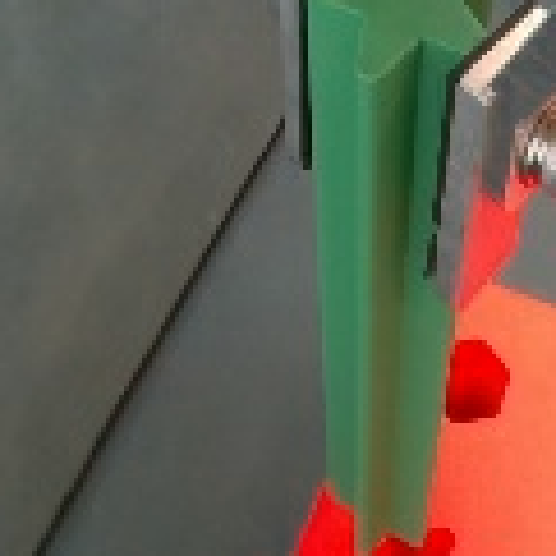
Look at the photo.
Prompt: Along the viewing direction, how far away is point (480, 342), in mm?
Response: 316 millimeters

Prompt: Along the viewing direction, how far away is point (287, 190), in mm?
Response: 455 millimeters

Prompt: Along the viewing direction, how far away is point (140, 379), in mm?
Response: 397 millimeters

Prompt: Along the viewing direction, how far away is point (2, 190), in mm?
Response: 362 millimeters

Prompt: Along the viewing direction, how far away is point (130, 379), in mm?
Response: 388 millimeters

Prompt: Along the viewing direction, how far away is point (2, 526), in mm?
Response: 335 millimeters

